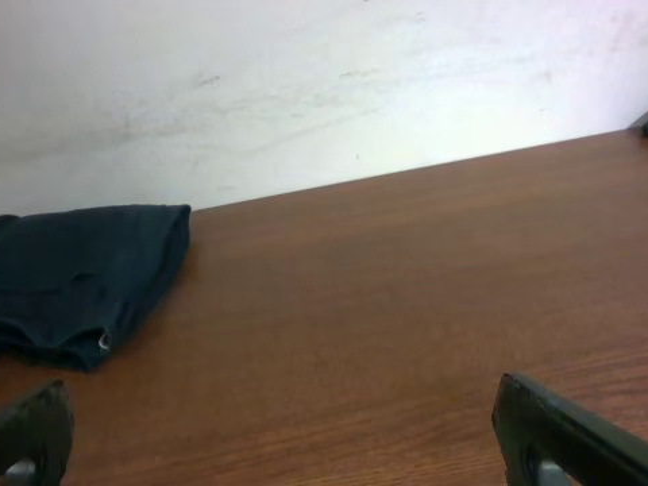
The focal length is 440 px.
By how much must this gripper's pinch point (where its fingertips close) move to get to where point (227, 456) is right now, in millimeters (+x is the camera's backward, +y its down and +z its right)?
(-183, 105, -54)

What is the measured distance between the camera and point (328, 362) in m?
0.341

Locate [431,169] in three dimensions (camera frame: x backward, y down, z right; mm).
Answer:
(-636, -104, 150)

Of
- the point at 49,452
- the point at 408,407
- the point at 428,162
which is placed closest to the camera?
the point at 49,452

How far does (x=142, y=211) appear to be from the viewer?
1.664 ft

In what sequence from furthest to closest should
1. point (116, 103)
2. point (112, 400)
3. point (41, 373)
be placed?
point (116, 103) → point (41, 373) → point (112, 400)

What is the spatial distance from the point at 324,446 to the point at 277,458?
1.22 inches

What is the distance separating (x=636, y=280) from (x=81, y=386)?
46.9 centimetres

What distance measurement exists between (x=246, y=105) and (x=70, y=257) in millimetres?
282

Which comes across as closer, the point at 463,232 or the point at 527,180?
the point at 463,232

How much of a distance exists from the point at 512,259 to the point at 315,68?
32.8 cm

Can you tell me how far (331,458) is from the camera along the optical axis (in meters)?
0.271

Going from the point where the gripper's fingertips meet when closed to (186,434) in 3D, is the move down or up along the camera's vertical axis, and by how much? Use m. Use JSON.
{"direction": "down", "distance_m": 0.099}

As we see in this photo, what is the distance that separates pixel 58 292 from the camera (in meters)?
0.383

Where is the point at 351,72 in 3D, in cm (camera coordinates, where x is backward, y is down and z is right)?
(-56.5, -21.8, 3.4)

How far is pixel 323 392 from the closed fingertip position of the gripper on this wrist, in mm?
234

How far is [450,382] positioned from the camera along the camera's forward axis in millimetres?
313

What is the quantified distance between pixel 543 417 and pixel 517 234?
0.420 m

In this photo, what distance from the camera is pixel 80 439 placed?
29.9 cm

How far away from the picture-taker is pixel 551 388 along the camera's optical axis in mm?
302

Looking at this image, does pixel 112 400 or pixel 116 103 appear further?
pixel 116 103

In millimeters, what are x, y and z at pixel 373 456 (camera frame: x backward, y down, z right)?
(-270, 131, 30)

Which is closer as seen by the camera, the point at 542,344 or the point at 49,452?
the point at 49,452

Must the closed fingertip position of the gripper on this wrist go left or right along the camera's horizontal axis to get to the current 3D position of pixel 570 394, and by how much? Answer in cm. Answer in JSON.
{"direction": "right", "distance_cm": 16.7}

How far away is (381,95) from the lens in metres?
0.587

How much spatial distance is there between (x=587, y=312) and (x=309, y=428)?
9.27 inches

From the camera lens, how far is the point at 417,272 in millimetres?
431
